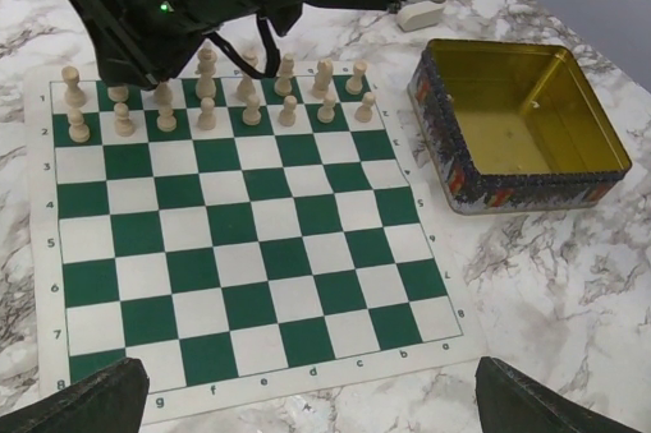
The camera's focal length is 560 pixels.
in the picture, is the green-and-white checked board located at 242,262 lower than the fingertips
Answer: no
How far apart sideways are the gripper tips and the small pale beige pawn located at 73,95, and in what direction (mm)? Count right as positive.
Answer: -214
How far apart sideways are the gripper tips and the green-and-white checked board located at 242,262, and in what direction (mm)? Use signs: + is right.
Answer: -66
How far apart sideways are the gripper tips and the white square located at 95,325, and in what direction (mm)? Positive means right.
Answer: -163
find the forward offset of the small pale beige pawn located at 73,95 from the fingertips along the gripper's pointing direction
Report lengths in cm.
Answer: 35.5
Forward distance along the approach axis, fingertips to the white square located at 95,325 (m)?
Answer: 0.160
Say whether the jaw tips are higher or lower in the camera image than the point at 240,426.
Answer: higher
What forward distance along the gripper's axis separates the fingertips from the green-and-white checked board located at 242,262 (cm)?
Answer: 22.7
